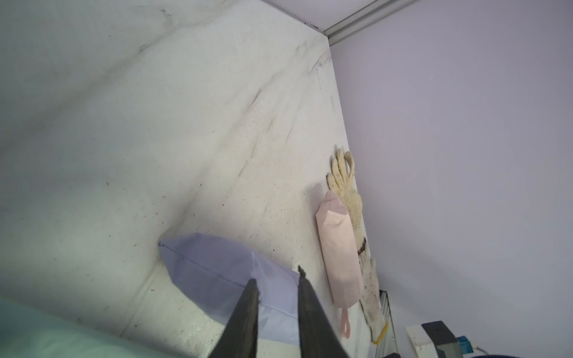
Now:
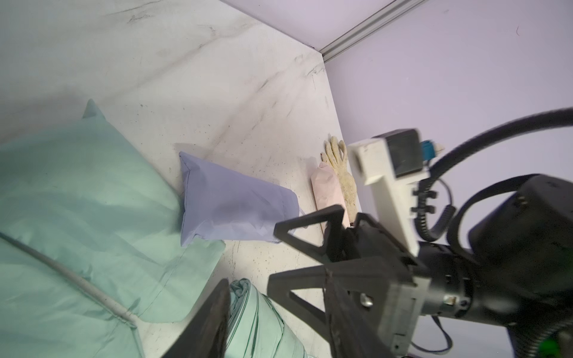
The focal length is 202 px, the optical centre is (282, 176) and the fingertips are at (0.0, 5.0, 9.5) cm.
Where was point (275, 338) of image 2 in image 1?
out of view
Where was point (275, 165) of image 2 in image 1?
[272, 217]
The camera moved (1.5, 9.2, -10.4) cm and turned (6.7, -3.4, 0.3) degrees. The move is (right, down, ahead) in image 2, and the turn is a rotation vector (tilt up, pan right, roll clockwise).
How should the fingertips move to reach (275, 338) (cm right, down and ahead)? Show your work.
Match in image 1: out of view, so can't triangulate
Estimated depth ≈ 21.7 cm
Right of the camera ≈ -0.7 cm
Down from the camera ≈ 16.4 cm
Offset = (right, down, depth) - fingertips = (-0.7, 16.4, 21.7) - (0.0, 5.0, 9.5) = (-0.7, 11.4, 12.2) cm
Between the fingers? no
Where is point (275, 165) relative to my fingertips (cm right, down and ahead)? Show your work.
Match in image 1: (272, 217)
Lens distortion: small
With the camera's turn undone = (272, 217) rotated by (-6.7, 3.4, -0.3) degrees = (284, 242)
Shift in y = 242 - 165 = 77 px
Pixels from centre = 242 - 176 = 66 px
Depth = (focal length · move down - pixels from centre · move ahead) / shift = (202 · 9.2 - 66 · (-10.4)) / 77 = (1858.4 - (-686.4)) / 77 = 2544.8 / 77 = 33.0 cm
Right of the camera = (x - centre x) · depth / focal length = (275 - 282) · 33.0 / 202 = -1.1 cm
Down from the camera = (y - centre y) · depth / focal length = (165 - 176) · 33.0 / 202 = -1.8 cm
Offset = (right, down, depth) - fingertips = (-1.1, -1.8, 33.0) - (0.0, 5.0, 9.5) = (-1.1, -6.8, 23.5) cm
Between the fingers? no
